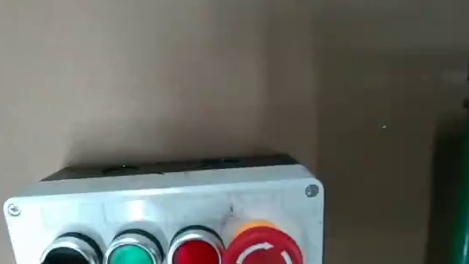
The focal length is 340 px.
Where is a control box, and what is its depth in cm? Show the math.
Pixel: (101, 236)
Endpoints: (11, 242), (322, 224)
Size in the image = √((322 - 11)² + (242 - 224)²) = 312 px
True size ≈ 16.8 cm
Distance from the camera = focal length × true size / size in the image = 340 × 16.8 / 312 = 18.3 cm
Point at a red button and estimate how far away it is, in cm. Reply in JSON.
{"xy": [262, 259], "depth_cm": 15.8}
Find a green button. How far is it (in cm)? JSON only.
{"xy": [129, 262], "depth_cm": 17.0}
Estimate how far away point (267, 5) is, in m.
0.209
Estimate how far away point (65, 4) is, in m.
0.210
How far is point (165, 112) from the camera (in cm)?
22.7
